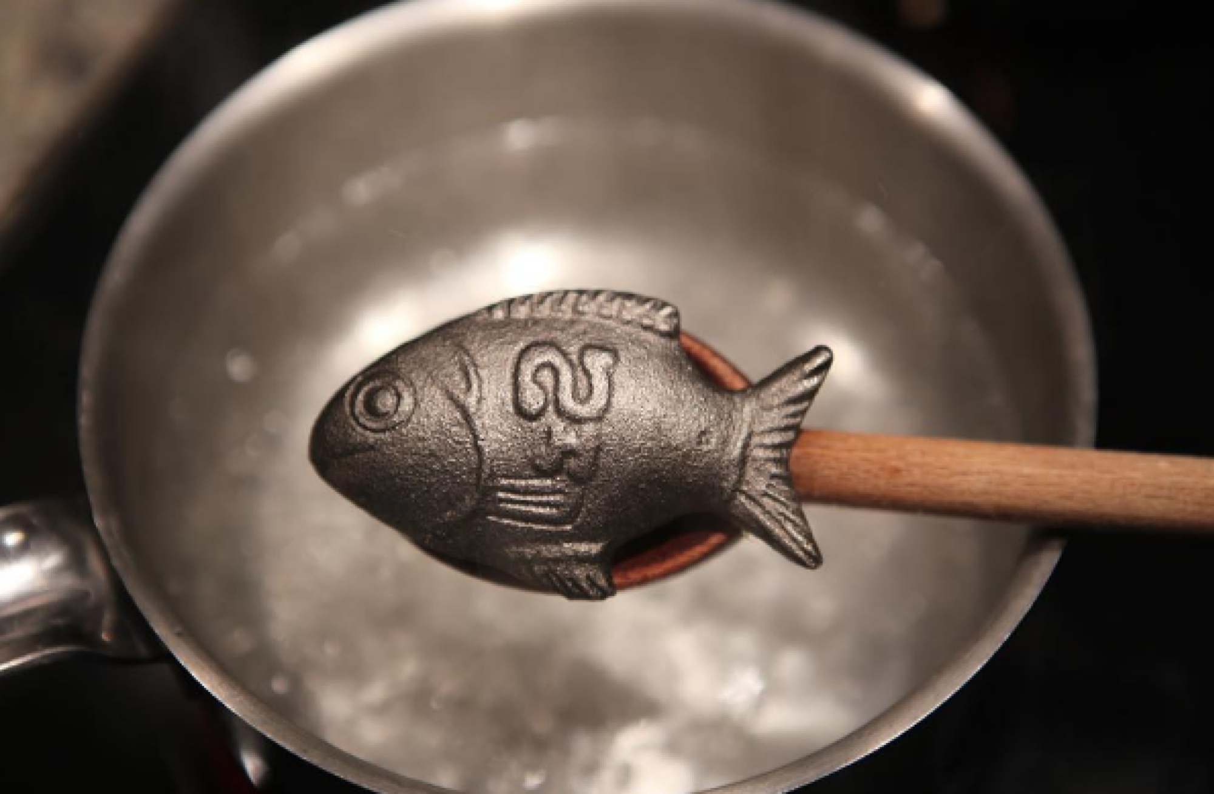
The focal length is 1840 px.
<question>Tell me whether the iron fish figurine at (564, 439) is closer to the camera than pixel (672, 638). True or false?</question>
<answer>true</answer>
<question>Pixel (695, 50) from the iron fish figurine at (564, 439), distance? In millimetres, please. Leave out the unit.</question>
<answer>116</answer>
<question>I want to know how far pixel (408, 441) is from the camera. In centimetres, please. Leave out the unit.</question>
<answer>26.8</answer>
